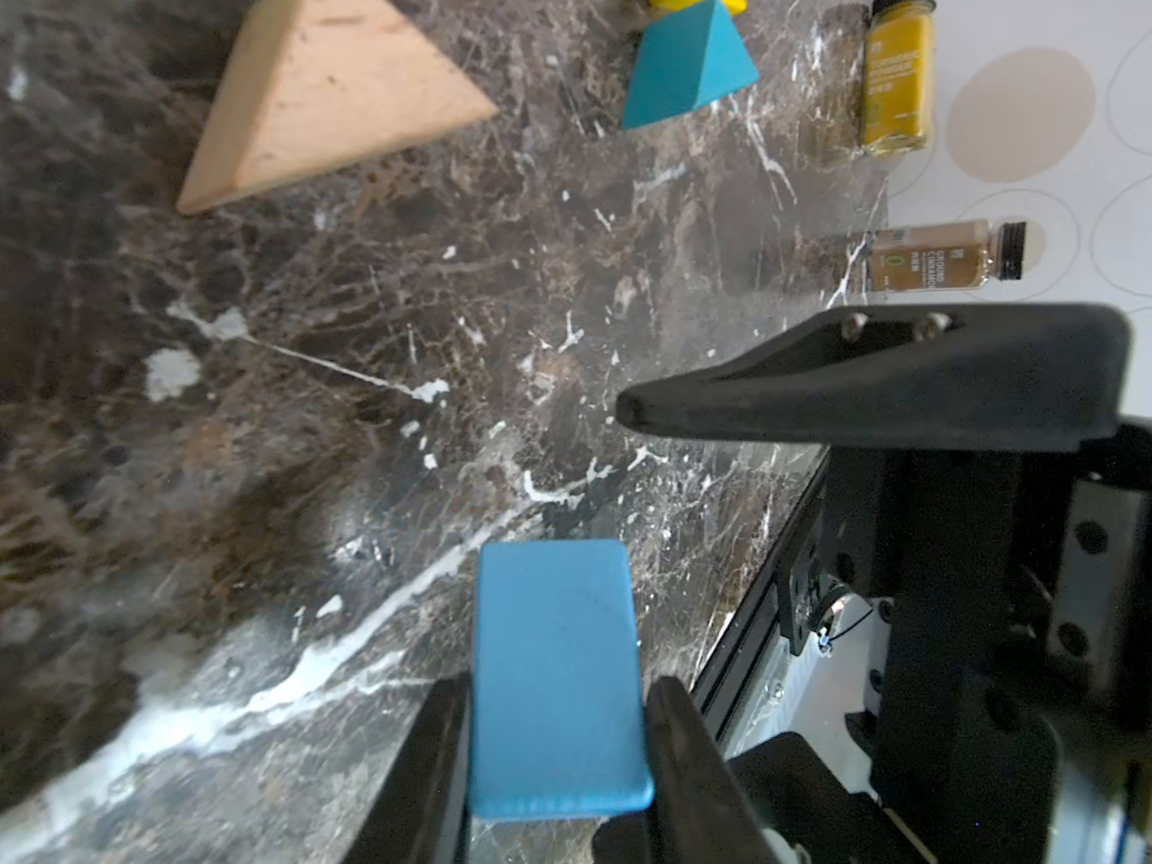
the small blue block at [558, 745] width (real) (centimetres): 2.7
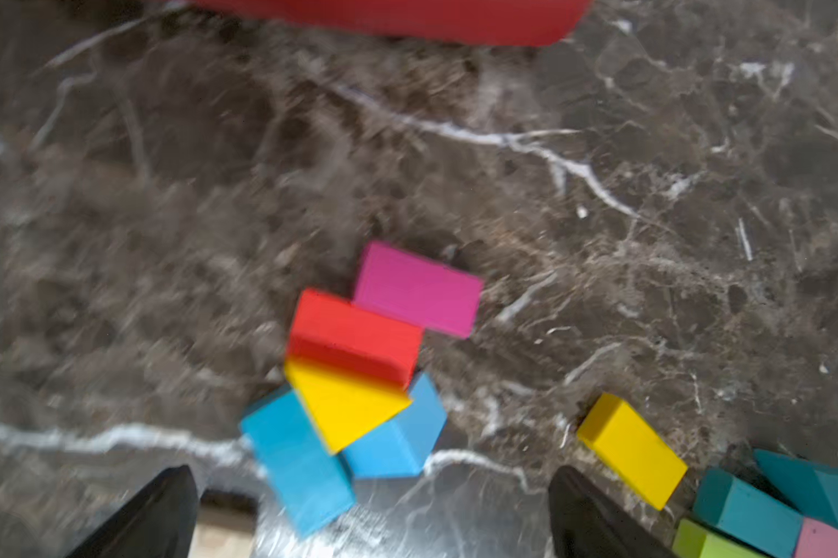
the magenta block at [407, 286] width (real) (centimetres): 3.0
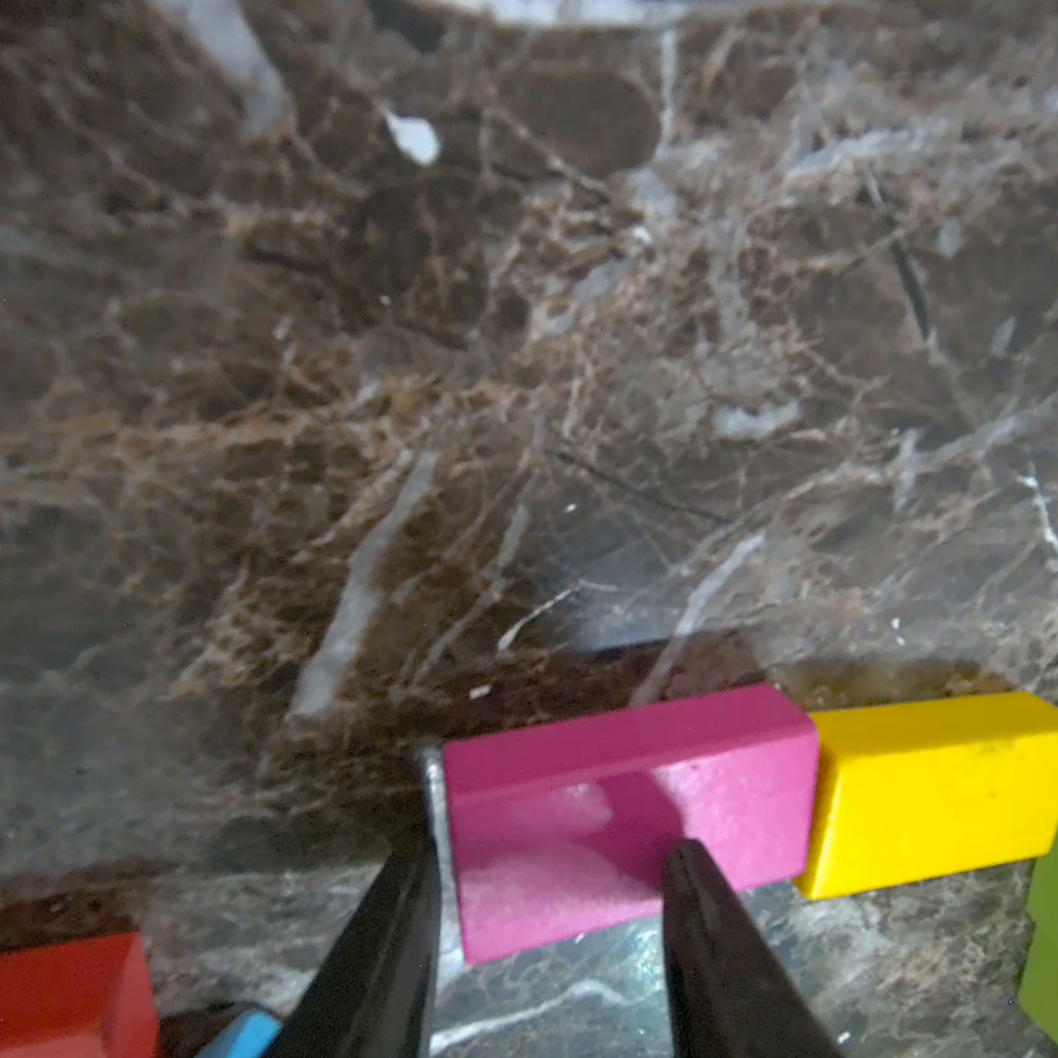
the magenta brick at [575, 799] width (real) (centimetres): 3.2
